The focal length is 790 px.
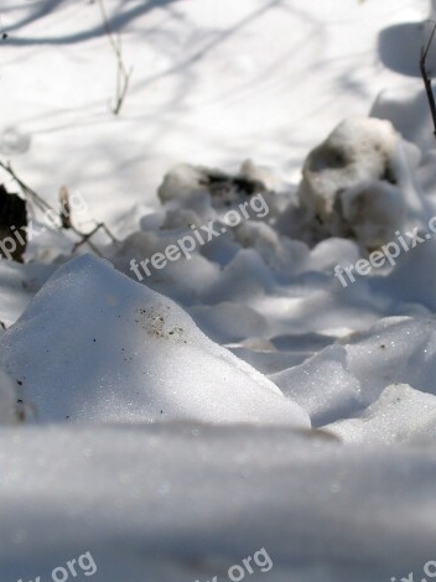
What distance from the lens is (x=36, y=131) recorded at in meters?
3.62

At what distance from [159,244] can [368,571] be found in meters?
1.90

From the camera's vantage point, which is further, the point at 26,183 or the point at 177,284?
the point at 26,183

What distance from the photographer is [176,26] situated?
418cm

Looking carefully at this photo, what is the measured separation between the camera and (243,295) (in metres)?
2.39

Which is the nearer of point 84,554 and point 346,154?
point 84,554

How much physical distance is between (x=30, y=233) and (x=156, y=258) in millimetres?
694

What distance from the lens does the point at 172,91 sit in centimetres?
392

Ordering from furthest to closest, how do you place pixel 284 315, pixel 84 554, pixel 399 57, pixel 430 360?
pixel 399 57 > pixel 284 315 > pixel 430 360 > pixel 84 554

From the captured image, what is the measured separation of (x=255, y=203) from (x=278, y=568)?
2.50 metres

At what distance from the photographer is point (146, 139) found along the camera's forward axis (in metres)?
3.64

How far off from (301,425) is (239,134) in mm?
2806

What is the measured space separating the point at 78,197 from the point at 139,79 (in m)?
0.96

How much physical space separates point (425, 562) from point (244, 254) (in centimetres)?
188

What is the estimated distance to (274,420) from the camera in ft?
3.39

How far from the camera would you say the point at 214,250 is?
2.60 meters

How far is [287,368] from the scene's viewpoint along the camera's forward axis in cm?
159

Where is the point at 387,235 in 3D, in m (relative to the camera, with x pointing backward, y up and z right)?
(-2.81, 0.20, 0.61)

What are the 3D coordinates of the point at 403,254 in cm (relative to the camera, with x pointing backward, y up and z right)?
(-258, 12, 61)

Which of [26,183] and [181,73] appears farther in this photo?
[181,73]

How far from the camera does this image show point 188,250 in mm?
2507

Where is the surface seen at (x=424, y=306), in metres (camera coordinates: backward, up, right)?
(-2.33, -0.05, 0.61)

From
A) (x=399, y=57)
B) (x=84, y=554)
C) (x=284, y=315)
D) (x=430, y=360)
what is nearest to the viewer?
(x=84, y=554)
